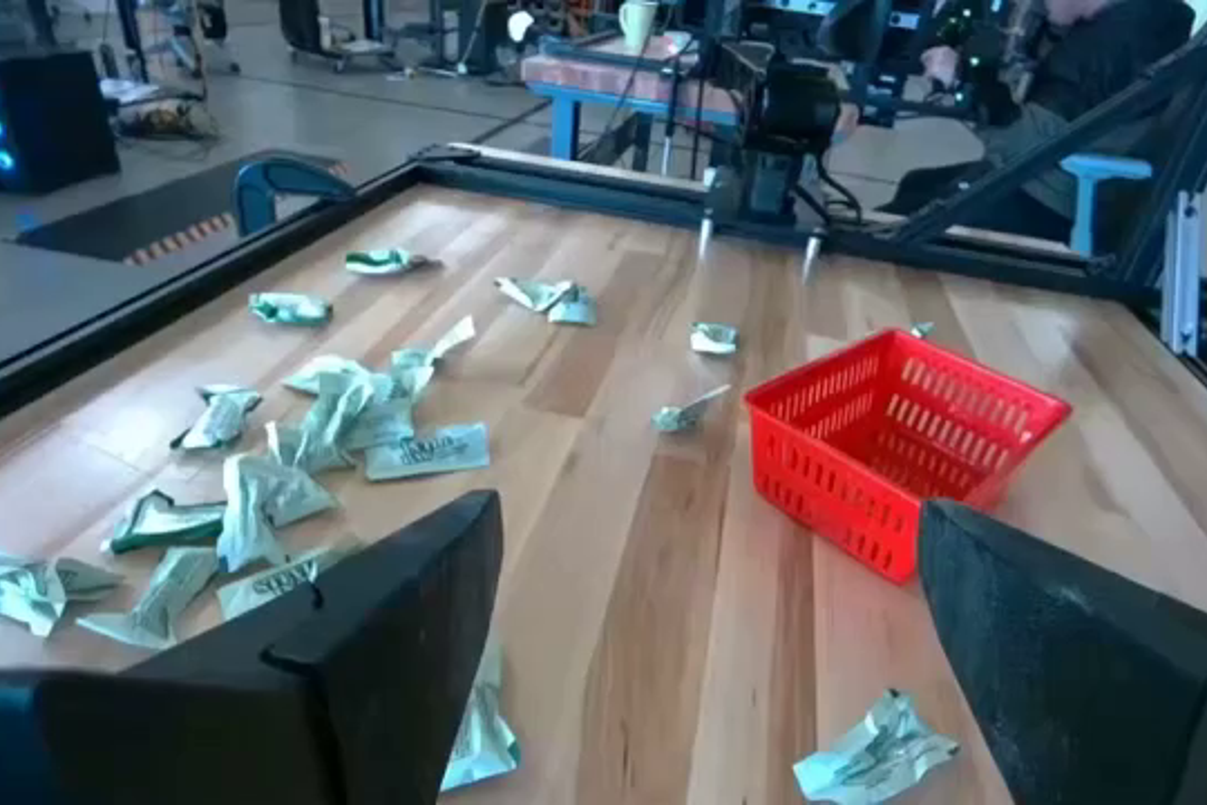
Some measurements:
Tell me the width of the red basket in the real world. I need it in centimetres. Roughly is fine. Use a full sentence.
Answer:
To grasp the red basket, the gripper must open about 12 cm.
